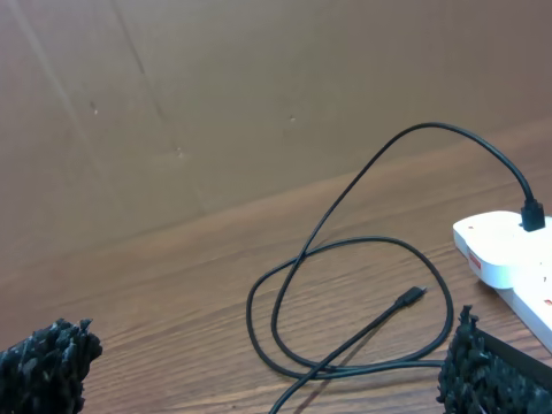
Which is farther away in this picture, the spot at (248, 200) or the spot at (150, 299)? -> The spot at (248, 200)
Compare the depth of the spot at (415, 223) and the spot at (426, 311). Which is farther? -> The spot at (415, 223)
Estimate depth: the spot at (102, 288). -> 0.538 m
Distance from camera to the spot at (363, 178): does it exceed 0.25 m? Write 1 for yes and 0 for no. -> 1
